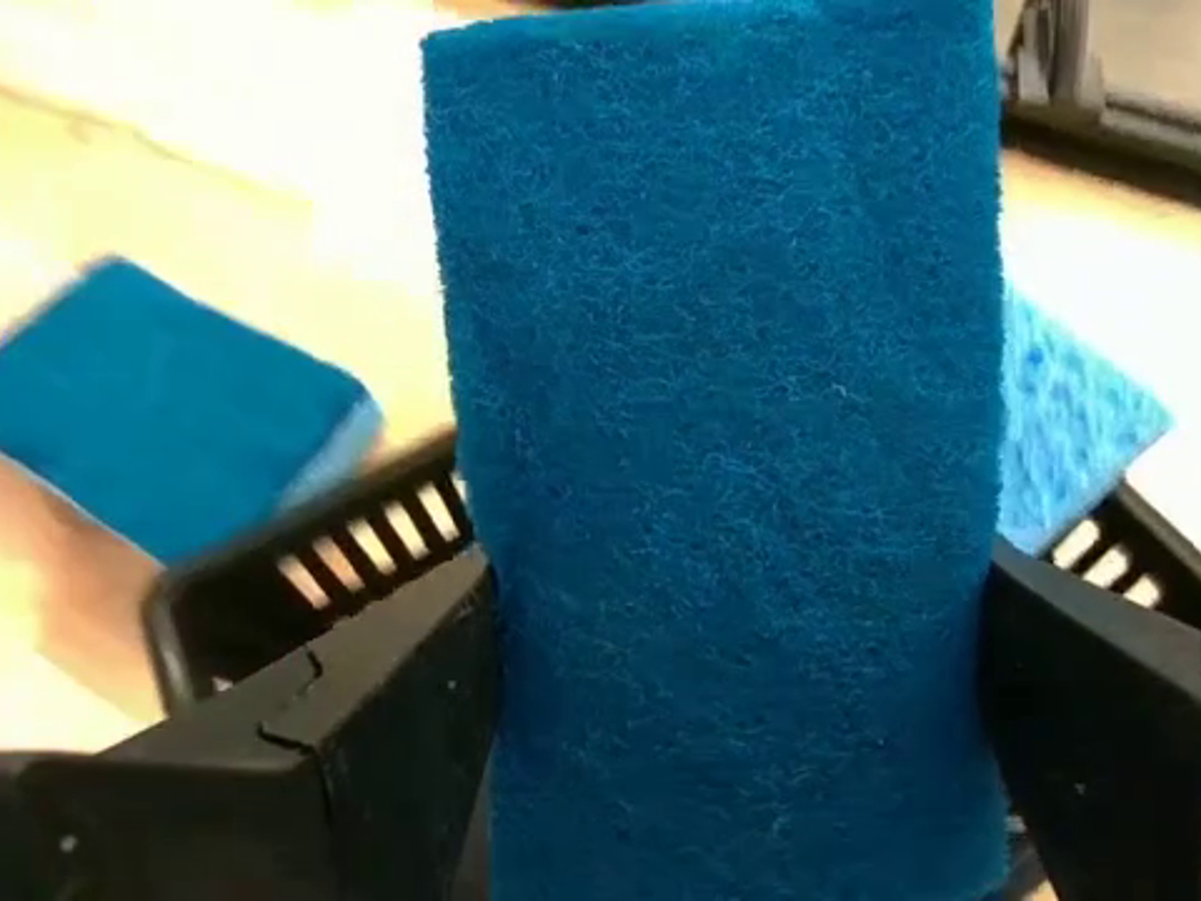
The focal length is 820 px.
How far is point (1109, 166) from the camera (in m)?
0.260
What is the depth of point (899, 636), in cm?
8.7
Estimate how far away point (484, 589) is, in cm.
9.1
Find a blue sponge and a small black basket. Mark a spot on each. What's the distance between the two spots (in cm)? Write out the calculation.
Blue sponge: at (724, 426), depth: about 8.3 cm
Small black basket: at (273, 601), depth: about 15.6 cm
Difference in the image plane: about 8.7 cm
Depth difference = 15.6 - 8.3 = 7.3 cm
Distance = sqrt(difference in the image plane^2 + depth difference^2) = sqrt(8.7^2 + 7.3^2) = 11.4 cm
